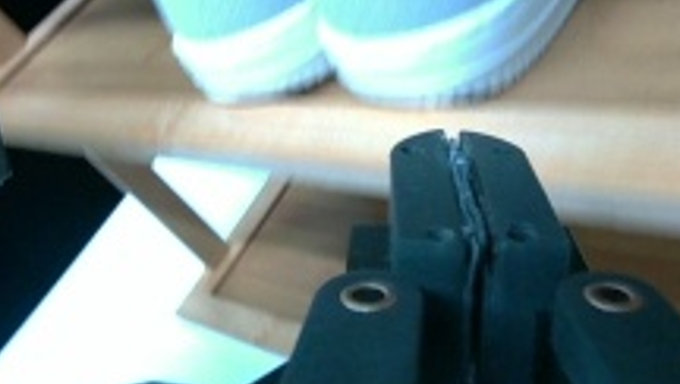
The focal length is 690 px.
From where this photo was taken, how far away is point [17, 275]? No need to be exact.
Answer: 1.04 m
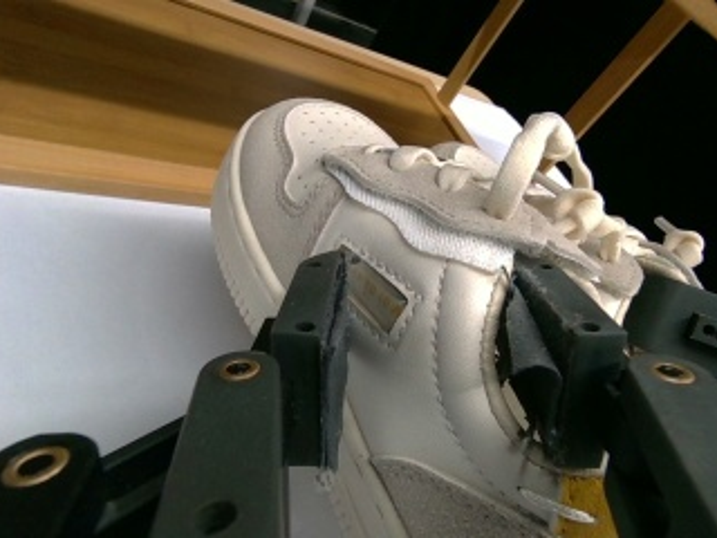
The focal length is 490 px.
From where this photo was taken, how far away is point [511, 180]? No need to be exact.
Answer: 0.10 m
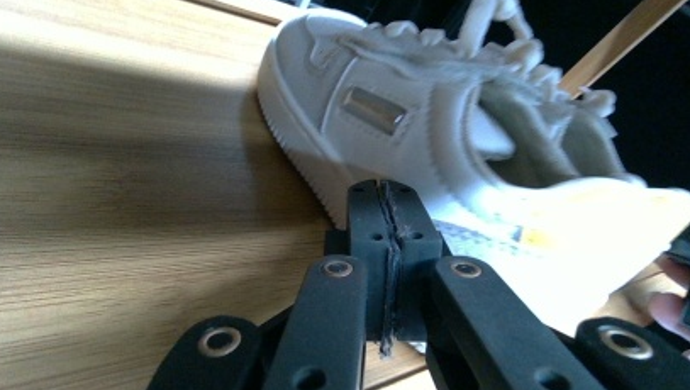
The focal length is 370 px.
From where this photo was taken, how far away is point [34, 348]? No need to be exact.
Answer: 0.08 m
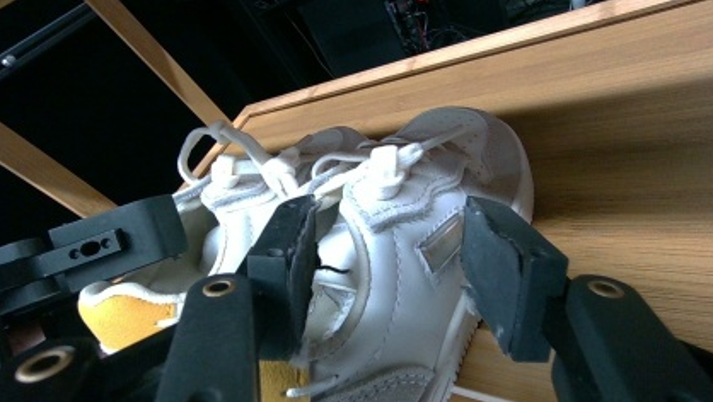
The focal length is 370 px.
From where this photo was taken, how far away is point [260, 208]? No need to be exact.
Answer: 0.14 m
